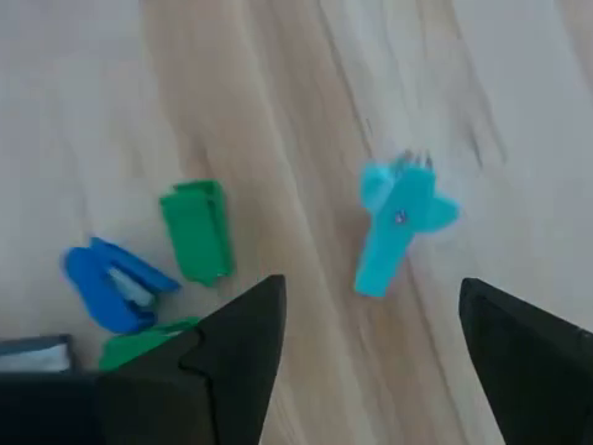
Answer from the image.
### State the up/down offset of the teal staple remover at x=412, y=210 from the gripper's pointing line in the gripper's frame.
up: 14mm

### Is the gripper more to the left than the blue mini stapler at x=117, y=282 is?
A) Yes B) No
B

### What is the projected distance from the fingertips to the teal staple remover at x=412, y=210 along the approach direction?
A) 17mm B) 28mm
B

### how much further forward from the fingertips to the blue mini stapler at x=117, y=282
A) 39mm B) 19mm C) 81mm
A

### Lateral offset, tool tip to the teal staple remover at x=412, y=210?
right: 13mm

